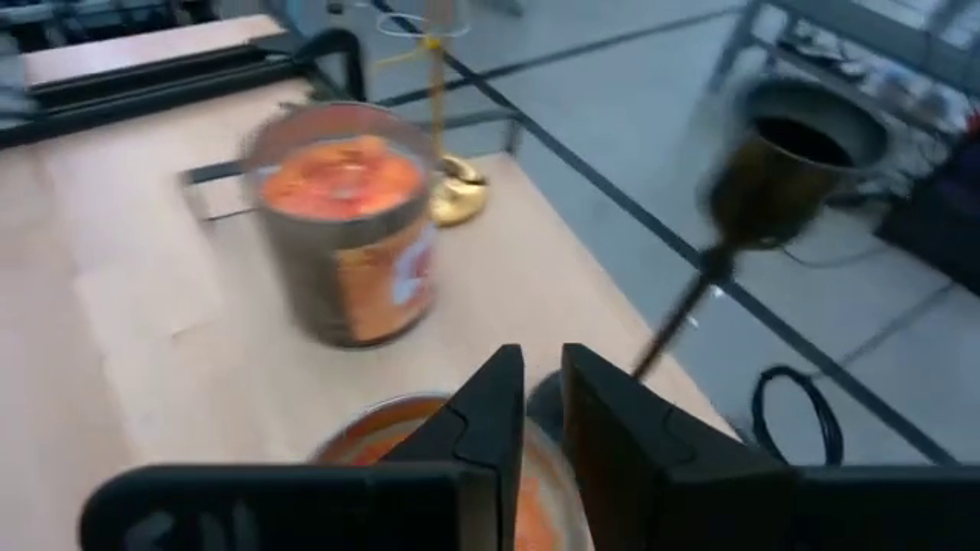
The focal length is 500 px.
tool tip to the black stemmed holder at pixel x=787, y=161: 6.3 cm
